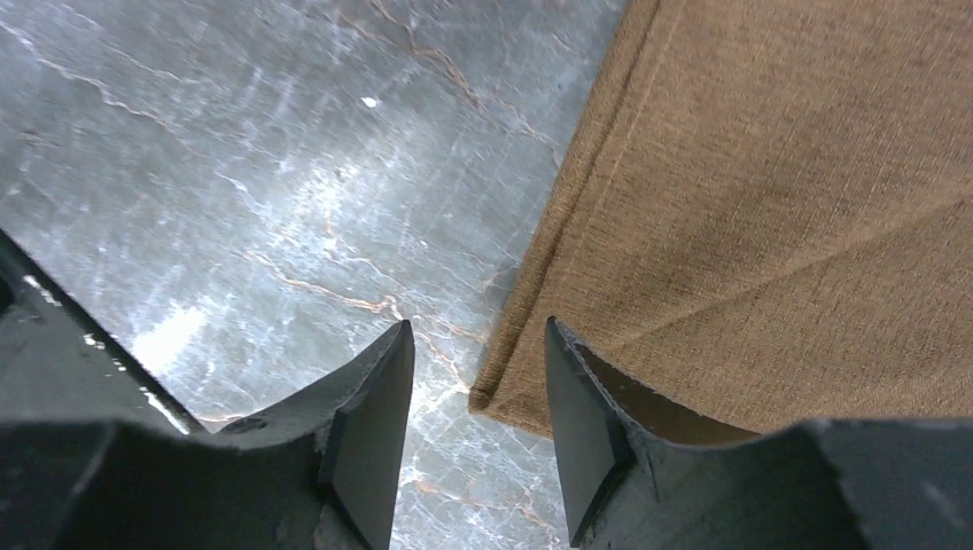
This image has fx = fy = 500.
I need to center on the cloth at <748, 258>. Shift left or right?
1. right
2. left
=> 1. right
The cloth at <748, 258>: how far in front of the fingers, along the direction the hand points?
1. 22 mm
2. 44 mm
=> 2. 44 mm
